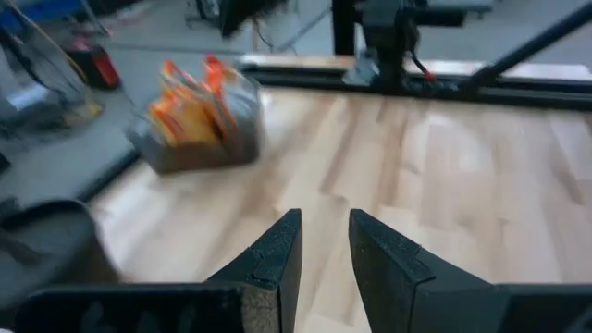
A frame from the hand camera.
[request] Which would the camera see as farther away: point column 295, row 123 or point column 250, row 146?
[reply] point column 295, row 123
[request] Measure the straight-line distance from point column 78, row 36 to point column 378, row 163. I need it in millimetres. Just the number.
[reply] 5016
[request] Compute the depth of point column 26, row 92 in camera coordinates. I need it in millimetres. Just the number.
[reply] 2706
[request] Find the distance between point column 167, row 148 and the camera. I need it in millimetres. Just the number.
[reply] 434
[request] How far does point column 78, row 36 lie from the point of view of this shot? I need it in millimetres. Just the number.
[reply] 3980
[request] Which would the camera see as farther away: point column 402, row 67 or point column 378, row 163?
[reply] point column 402, row 67
